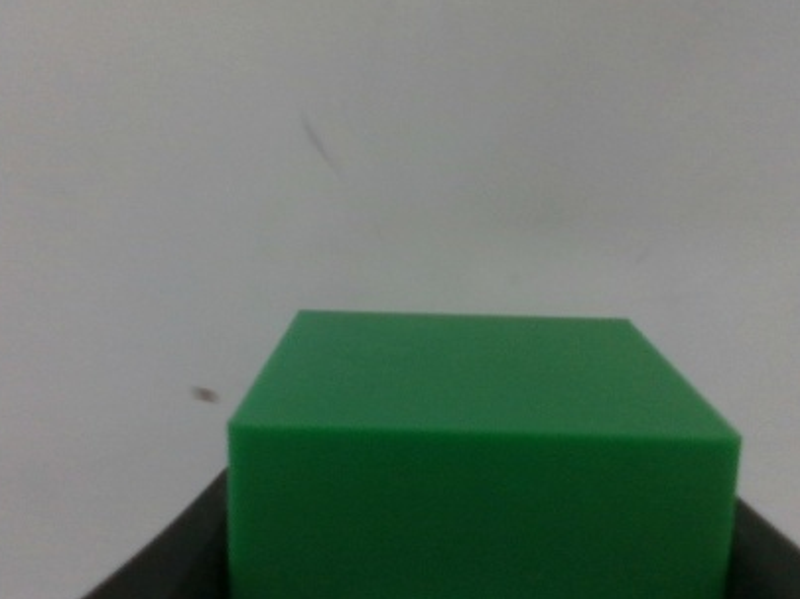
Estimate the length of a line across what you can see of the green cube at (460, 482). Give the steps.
Physical span ≈ 5.3 cm
Edge pixels: (229, 482), (733, 482)
Span in pixels = 733 - 229 = 504 px
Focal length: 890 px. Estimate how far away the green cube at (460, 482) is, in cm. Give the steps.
Depth = focal length * physical span / span in pixels = 890 * 5.3 / 504 = 9.4 cm
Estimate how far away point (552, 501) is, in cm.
9.4
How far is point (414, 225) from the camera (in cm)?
20.0
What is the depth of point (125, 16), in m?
0.193
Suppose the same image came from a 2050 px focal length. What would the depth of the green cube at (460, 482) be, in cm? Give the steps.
Depth = focal length * physical span / span in pixels = 2050 * 5.3 / 504 = 21.6 cm
